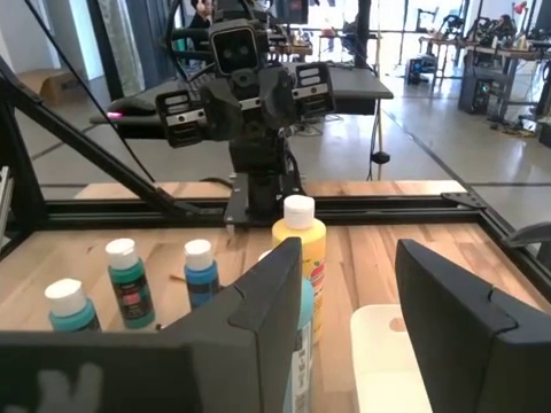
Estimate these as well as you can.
Which of the yellow bottle near (297, 225) or the white cap near (63, 293) would a right-to-left scan of the image pass over second? Answer: the white cap
To put the white cap near (63, 293) at the image centre by sliding the object itself, should it move right or left? Answer: right
Printing this photo line by line beginning at the top, would the yellow bottle near (297, 225) start printing earlier than the white cap near (63, 293)? Answer: yes
Which side of the yellow bottle near (297, 225), right or left from the camera's view, is farther from the teal bottle near (127, 273) for a hand to reach in? Answer: right
Which of the white cap near (63, 293) or the yellow bottle near (297, 225) leaves more empty space between itself and the bottom of the image? Answer: the yellow bottle
